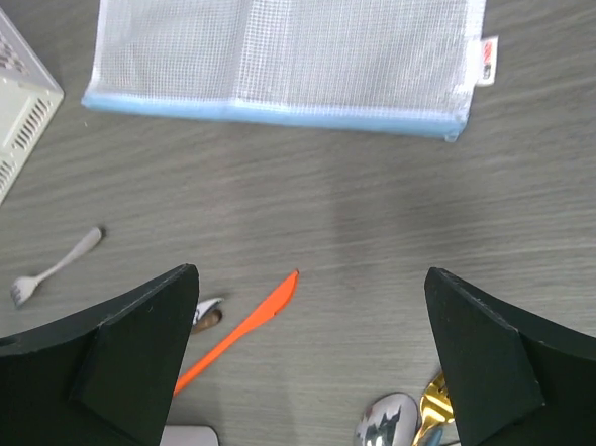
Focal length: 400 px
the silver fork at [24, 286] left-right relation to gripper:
Left
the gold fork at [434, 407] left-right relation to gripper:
Right
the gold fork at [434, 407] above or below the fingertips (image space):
Below
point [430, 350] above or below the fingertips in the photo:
Below
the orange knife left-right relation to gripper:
Left
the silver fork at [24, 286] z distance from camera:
407 mm
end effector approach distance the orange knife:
65 mm
